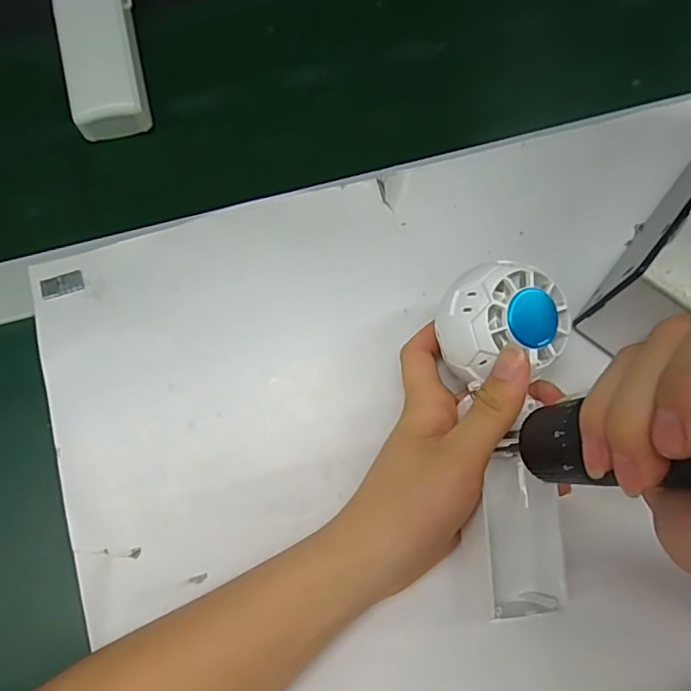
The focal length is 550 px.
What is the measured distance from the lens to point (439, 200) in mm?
357

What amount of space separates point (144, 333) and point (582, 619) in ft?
0.967

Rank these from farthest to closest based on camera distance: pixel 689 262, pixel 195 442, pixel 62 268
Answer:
pixel 62 268 → pixel 195 442 → pixel 689 262

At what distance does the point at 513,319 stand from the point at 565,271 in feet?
0.376

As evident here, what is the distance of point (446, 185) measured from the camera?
361mm

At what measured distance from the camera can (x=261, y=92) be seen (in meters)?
0.450

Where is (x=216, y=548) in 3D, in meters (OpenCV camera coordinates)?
(-0.072, 0.114, 0.292)

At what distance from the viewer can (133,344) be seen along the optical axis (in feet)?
1.062

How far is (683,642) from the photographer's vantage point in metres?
0.293

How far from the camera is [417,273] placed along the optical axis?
34.1 centimetres

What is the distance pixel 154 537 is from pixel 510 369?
20.8 centimetres

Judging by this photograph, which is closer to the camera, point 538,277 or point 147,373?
point 538,277

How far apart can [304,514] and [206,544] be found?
2.25 inches

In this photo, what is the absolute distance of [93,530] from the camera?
28.9 centimetres

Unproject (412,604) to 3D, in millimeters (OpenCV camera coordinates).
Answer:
(35, 136, 274)

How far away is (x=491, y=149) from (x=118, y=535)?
1.067 feet

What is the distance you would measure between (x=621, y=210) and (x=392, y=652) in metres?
0.299

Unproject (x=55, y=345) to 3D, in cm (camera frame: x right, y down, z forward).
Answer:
(-17.0, 0.1, 32.0)

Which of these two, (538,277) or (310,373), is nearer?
(538,277)

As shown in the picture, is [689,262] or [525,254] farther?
[525,254]

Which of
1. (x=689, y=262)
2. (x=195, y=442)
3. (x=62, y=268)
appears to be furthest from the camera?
(x=62, y=268)

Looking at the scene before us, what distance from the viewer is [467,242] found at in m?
0.353

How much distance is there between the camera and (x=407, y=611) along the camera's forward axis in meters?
0.272
